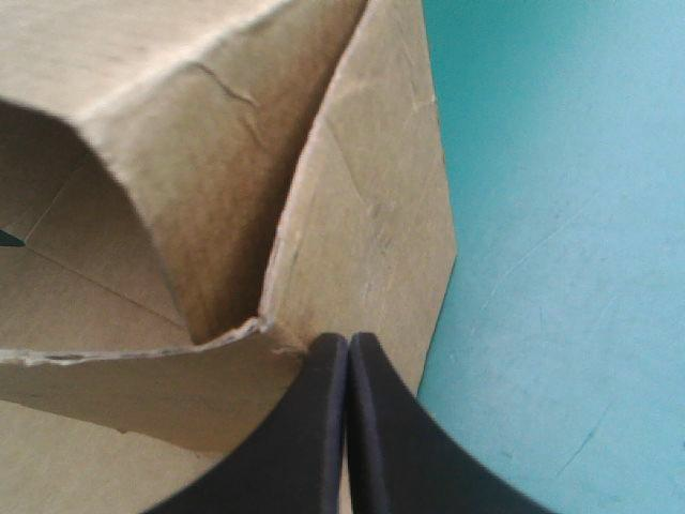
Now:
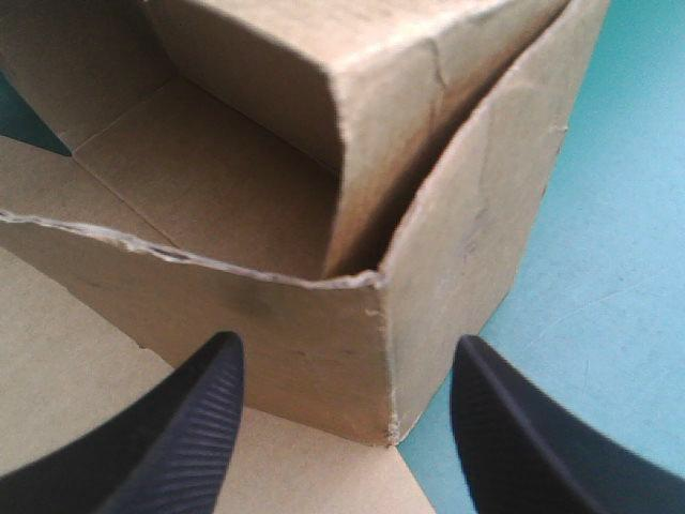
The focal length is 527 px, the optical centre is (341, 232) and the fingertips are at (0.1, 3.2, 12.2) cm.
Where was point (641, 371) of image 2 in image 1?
[592, 302]
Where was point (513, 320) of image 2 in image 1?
[465, 287]
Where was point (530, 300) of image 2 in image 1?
[476, 262]
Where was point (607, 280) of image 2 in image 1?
[544, 220]
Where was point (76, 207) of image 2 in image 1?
[41, 294]
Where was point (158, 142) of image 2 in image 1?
[101, 207]
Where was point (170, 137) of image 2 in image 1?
[110, 198]
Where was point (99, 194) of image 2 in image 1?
[58, 275]
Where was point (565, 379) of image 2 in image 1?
[523, 330]
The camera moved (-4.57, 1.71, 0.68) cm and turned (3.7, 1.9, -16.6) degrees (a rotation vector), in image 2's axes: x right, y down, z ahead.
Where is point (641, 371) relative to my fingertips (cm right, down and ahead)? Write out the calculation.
In image 1: (592, 302)
Lens distortion: small
With the camera's turn undone = (592, 302) rotated by (-3.7, -1.9, 16.6) degrees = (540, 402)
Parallax in x = 540 − 641 = -101 px
Pixels from centre = 540 − 341 = 199 px
Depth = (focal length × move right − pixels from centre × move ahead) / parallax = (527 × (-4.57) − 199 × 0.68) / (-101) = (-2408.39 − 135.32) / (-101) = -2543.71 / (-101) = 25.2 cm
Right of the camera ≈ 14.2 cm
Down from the camera ≈ 6.5 cm
Offset = (right, down, depth) − fingertips = (14.2, 6.5, 25.2) − (0.1, 3.2, 12.2) = (14.1, 3.3, 13.0) cm
Would closing now pinch that exact spot? no
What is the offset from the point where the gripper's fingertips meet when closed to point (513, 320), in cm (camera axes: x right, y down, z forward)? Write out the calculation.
In image 1: (465, 287)
Lens distortion: small
With the camera's turn undone = (465, 287) rotated by (-3.7, -1.9, 16.6) degrees = (422, 352)
Parallax in x = 422 − 513 = -91 px
Pixels from centre = 422 − 341 = 81 px
Depth = (focal length × move right − pixels from centre × move ahead) / parallax = (527 × (-4.57) − 81 × 0.68) / (-91) = (-2408.39 − 55.08) / (-91) = -2463.47 / (-91) = 27.1 cm
Right of the camera = (x − centre x) × depth / focal length = (513 − 341) × 27.1 / 527 = 8.8 cm
Down from the camera = (y − centre y) × depth / focal length = (320 − 232) × 27.1 / 527 = 4.5 cm
Offset = (right, down, depth) − fingertips = (8.8, 4.5, 27.1) − (0.1, 3.2, 12.2) = (8.7, 1.3, 14.9) cm
Would closing now pinch that exact spot? no
